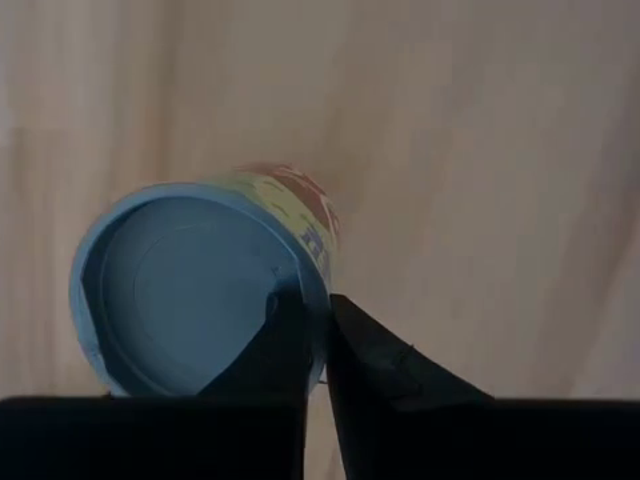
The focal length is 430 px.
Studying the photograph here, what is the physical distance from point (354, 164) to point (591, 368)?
0.632 feet

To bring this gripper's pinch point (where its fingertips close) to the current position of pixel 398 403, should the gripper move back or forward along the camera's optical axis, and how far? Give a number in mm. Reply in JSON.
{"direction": "back", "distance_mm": 50}

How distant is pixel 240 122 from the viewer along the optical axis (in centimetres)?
23.9

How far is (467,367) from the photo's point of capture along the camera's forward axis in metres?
0.277

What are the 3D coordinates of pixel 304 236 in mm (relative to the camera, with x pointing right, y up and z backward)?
(-4, 1, -106)

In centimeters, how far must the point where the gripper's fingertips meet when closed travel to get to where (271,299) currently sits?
1.5

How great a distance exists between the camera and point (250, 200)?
0.320 feet

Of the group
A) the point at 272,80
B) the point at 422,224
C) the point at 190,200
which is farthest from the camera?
the point at 422,224

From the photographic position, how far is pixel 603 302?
0.865 ft

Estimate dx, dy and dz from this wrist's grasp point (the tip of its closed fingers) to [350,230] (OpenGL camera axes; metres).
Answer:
(0.016, 0.026, -0.145)

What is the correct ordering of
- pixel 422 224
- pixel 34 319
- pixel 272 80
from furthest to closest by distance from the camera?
pixel 34 319 → pixel 422 224 → pixel 272 80

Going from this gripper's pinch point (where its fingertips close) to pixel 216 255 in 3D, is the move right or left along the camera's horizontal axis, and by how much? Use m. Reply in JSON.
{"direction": "left", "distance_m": 0.028}

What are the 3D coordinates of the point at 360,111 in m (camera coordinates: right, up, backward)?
(0.021, 0.069, -0.236)

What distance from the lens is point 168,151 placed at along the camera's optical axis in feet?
0.801

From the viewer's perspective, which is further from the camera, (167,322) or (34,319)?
(34,319)

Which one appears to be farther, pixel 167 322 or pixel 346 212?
pixel 346 212

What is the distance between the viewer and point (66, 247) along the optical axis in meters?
0.262

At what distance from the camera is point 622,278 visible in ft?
0.851

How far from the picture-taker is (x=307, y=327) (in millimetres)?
88

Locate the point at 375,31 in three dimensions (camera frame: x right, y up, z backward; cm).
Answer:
(2.8, 10.7, -22.4)

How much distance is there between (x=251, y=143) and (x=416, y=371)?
196 millimetres

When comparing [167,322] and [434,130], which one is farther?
[434,130]

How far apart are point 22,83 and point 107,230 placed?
0.198 meters

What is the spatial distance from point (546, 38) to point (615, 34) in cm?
3.2

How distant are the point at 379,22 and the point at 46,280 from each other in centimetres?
25.5

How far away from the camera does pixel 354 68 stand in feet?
0.752

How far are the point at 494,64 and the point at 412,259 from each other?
11.1 centimetres
